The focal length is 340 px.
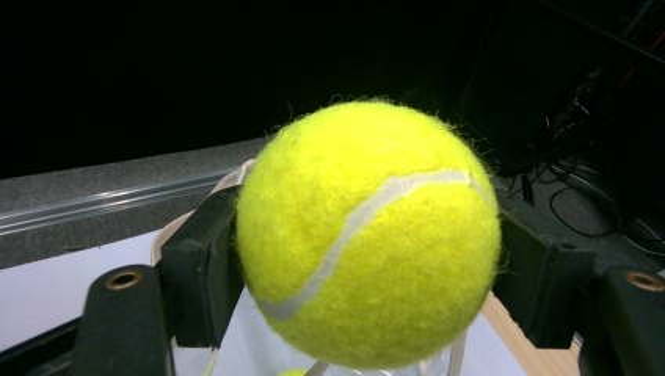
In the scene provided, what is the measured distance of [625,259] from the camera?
51.83 inches

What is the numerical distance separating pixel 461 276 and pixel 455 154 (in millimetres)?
25

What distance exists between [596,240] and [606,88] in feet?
2.257

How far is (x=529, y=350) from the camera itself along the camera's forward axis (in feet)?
1.269

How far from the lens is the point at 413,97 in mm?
1464

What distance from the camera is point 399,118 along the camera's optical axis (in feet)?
0.247

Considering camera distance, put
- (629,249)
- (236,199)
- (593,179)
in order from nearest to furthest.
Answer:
(236,199) → (629,249) → (593,179)

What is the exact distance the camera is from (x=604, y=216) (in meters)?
1.466

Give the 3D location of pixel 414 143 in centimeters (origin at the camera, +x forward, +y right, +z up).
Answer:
(6.9, 1.7, 0.9)

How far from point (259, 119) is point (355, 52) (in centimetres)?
46.5

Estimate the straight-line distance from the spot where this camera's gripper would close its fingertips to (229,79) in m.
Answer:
1.199

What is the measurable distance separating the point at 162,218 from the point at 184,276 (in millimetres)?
1228

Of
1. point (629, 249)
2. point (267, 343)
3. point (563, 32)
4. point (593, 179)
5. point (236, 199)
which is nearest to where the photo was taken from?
point (236, 199)

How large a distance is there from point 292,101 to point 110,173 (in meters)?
0.728

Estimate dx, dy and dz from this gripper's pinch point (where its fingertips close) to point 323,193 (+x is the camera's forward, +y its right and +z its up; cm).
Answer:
(-4.7, -1.0, 0.5)

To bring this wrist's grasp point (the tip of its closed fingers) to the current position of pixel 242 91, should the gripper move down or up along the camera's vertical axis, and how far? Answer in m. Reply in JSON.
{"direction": "up", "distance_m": 0.357}

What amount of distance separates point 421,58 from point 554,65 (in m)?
0.480

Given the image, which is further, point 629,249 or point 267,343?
point 629,249

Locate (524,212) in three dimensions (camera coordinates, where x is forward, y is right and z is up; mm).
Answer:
(83, 47, -6)

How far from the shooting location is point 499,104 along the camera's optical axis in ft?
4.676

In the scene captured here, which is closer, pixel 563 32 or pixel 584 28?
pixel 584 28

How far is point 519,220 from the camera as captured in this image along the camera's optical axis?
0.261 ft

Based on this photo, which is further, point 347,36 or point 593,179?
point 593,179

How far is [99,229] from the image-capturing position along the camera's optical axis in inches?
43.43

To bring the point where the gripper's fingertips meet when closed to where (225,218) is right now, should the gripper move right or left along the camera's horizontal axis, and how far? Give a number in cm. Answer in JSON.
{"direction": "left", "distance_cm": 3.4}

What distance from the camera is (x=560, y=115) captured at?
1.593 m

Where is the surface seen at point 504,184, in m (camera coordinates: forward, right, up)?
(1.545, 0.784, 0.015)
